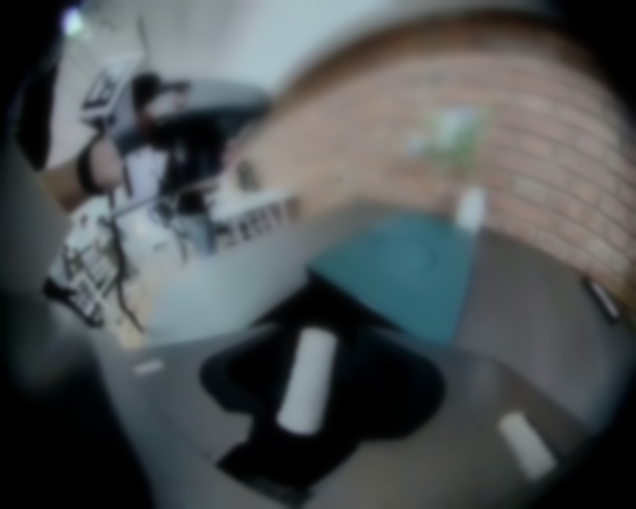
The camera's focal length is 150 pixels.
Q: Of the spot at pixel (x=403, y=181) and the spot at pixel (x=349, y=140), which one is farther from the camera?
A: The spot at pixel (x=349, y=140).
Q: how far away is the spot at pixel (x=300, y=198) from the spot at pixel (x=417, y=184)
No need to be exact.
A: 780 mm.
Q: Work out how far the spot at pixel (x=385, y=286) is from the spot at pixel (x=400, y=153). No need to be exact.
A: 526 mm.
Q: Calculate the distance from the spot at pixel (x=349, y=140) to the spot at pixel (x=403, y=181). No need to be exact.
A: 297 mm.
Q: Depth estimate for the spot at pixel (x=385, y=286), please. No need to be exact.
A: 122 mm.
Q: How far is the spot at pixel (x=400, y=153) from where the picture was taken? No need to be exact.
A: 424 mm.
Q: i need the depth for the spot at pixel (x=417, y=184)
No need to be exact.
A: 430 mm.
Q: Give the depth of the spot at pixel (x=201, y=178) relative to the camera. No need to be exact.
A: 128 mm.
